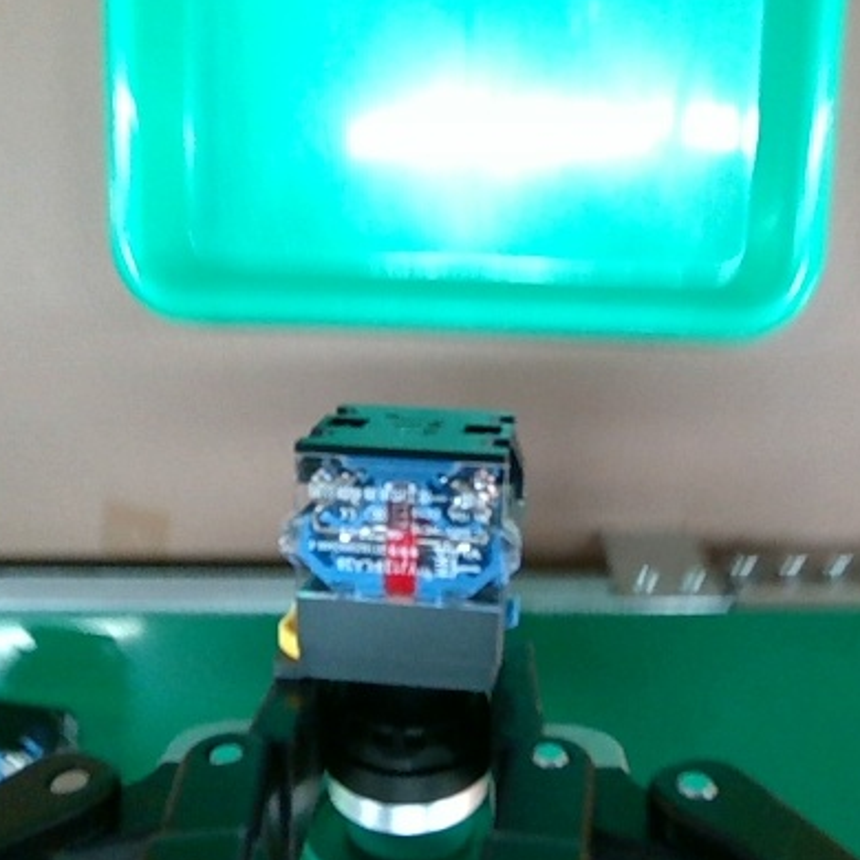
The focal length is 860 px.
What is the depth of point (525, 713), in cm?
13.1
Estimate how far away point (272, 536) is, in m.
0.349
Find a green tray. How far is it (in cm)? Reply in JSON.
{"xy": [477, 91], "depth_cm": 31.4}
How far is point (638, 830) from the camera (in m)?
0.109
